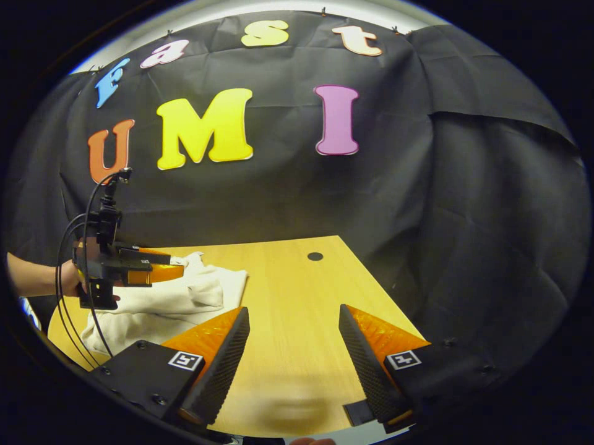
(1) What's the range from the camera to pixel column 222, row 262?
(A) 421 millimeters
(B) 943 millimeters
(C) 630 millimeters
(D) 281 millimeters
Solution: C
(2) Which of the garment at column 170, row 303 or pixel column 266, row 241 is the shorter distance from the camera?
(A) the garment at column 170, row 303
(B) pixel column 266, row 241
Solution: A
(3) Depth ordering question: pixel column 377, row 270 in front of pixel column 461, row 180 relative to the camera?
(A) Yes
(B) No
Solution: B
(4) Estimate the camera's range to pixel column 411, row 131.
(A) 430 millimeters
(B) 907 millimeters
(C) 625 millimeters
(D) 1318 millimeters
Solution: C
